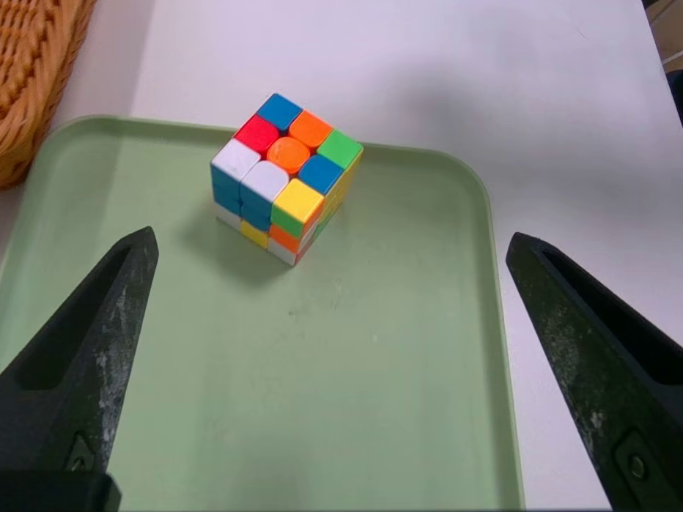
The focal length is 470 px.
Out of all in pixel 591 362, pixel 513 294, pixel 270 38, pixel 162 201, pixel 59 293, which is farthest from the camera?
pixel 270 38

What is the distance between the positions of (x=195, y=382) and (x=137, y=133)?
0.16 metres

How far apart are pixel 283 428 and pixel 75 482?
0.613 ft

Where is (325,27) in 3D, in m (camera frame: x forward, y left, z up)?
(0.351, 0.013, 0.169)

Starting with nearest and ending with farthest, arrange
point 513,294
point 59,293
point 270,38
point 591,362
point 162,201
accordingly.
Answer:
1. point 591,362
2. point 59,293
3. point 162,201
4. point 513,294
5. point 270,38

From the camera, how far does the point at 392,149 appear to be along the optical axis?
0.30 meters

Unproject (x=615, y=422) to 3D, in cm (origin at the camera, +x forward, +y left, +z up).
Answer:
(8.5, -4.7, -2.9)

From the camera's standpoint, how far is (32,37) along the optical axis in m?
0.19

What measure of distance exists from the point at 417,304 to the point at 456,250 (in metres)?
0.04

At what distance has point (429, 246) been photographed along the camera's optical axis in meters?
0.29

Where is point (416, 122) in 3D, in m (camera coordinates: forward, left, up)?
(0.329, -0.050, 0.091)

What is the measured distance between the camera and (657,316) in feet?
0.99

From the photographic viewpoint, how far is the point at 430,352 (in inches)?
10.38

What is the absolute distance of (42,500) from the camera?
0.05 metres

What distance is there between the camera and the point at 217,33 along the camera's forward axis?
0.33 meters

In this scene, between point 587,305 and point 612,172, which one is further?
point 612,172

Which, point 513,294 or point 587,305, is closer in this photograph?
point 587,305

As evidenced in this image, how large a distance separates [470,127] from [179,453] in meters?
0.27

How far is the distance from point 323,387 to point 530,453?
0.371 ft

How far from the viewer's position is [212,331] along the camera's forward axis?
9.64 inches

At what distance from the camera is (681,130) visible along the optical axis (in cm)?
36.9

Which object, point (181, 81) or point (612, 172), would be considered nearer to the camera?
point (181, 81)

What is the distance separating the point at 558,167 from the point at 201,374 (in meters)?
0.27
